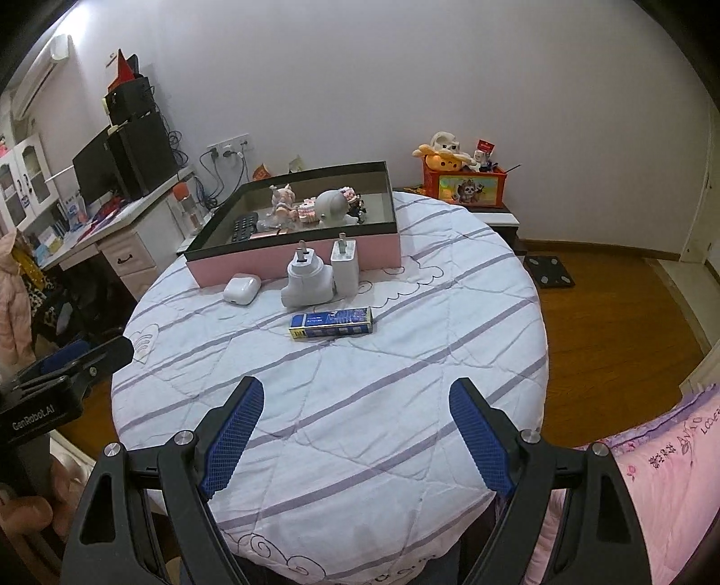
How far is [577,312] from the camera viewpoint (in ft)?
3.459

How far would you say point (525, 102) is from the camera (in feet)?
2.700

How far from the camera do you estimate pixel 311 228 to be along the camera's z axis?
1.342 feet

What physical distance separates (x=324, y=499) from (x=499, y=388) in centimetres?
16.0

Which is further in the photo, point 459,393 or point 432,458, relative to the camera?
point 432,458

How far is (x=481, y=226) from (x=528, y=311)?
166 millimetres

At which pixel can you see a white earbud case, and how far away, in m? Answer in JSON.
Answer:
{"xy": [242, 287], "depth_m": 0.311}

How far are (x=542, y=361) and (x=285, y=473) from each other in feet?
0.785

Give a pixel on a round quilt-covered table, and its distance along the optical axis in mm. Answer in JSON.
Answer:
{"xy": [337, 405], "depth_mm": 211}

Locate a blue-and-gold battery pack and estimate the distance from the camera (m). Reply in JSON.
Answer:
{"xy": [330, 322], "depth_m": 0.260}

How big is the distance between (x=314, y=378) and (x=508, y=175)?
54.87 inches

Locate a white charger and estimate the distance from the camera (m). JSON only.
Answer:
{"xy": [344, 267], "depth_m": 0.277}

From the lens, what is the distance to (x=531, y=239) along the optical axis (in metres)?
1.364

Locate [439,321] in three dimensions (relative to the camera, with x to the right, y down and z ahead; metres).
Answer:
(0.081, 0.012, 0.256)

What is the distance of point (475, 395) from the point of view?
95mm

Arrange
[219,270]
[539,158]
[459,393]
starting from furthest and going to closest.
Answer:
[539,158] → [219,270] → [459,393]

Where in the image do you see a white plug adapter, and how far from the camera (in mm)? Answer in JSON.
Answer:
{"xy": [308, 283], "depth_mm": 280}

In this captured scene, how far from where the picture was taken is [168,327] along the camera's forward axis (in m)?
0.305

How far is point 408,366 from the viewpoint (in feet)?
0.747

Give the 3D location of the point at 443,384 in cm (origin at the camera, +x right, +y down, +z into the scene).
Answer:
(7.2, 6.1, 21.1)

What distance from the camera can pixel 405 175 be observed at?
1190 mm

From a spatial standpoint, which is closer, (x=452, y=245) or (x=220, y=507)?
(x=220, y=507)
